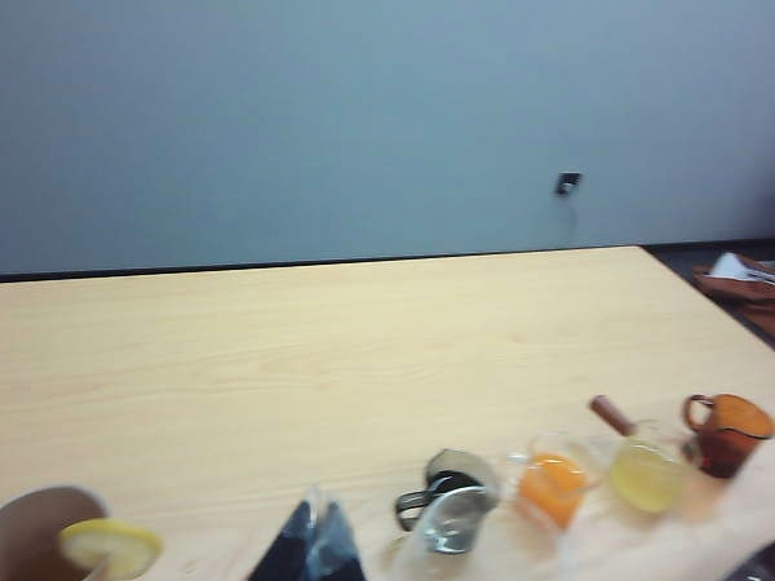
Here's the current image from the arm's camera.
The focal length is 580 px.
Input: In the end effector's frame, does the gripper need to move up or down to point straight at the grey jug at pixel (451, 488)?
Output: Down
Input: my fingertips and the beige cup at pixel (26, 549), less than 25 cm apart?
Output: No
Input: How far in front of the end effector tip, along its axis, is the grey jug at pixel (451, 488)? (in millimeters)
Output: Approx. 259 mm
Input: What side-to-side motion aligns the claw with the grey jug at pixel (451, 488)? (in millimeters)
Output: Right 67 mm
